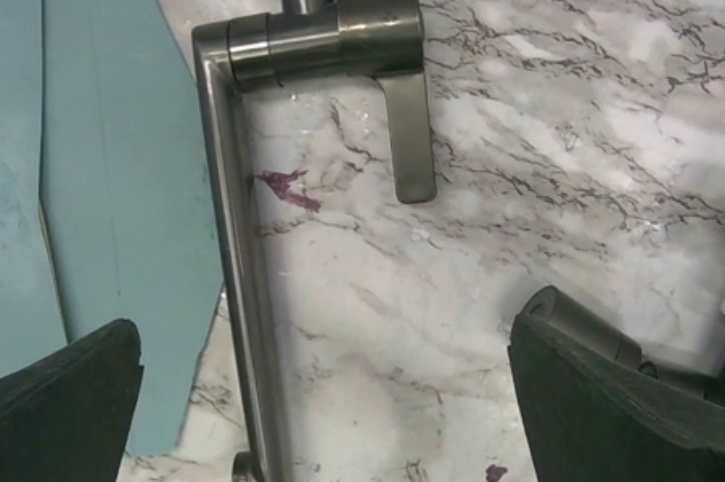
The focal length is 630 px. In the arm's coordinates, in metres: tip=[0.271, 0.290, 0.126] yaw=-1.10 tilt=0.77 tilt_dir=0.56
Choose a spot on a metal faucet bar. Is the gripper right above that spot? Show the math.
Metal faucet bar: at (360, 34)
Going straight down, the gripper lands at: (362, 272)
Gap right in the picture ≈ 0.004 m
Gap up in the picture ≈ 0.088 m
Picture right, in the arm's axes = (cos(yaw), sin(yaw)) = (cos(-1.10), sin(-1.10)) = (0.454, -0.891)
Picture up, in the arm's axes = (-sin(yaw), cos(yaw)) = (0.891, 0.454)
Move = gap right × picture right + gap up × picture up = 0.004 × (0.454, -0.891) + 0.088 × (0.891, 0.454) = (0.080, 0.036) m
Target = tip + move = (0.271, 0.290) + (0.080, 0.036) = (0.351, 0.326) m
Distance to move = √(0.080² + 0.036²) = 0.088 m
Lined up (within 0.02 m)? 0.088 ≥ 0.02, so no
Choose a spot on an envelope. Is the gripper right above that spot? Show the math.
Envelope: at (24, 93)
Going straight down, the gripper lands at: (362, 272)
Gap right in the picture ≈ -0.139 m
Gap up in the picture ≈ 0.077 m
Picture right, in the arm's axes = (cos(yaw), sin(yaw)) = (cos(-1.10), sin(-1.10)) = (0.454, -0.891)
Picture up, in the arm's axes = (-sin(yaw), cos(yaw)) = (0.891, 0.454)
Move = gap right × picture right + gap up × picture up = -0.139 × (0.454, -0.891) + 0.077 × (0.891, 0.454) = (0.006, 0.159) m
Target = tip + move = (0.271, 0.290) + (0.006, 0.159) = (0.277, 0.449) m
Distance to move = √(0.006² + 0.159²) = 0.159 m
Lined up (within 0.02 m)? 0.159 ≥ 0.02, so no
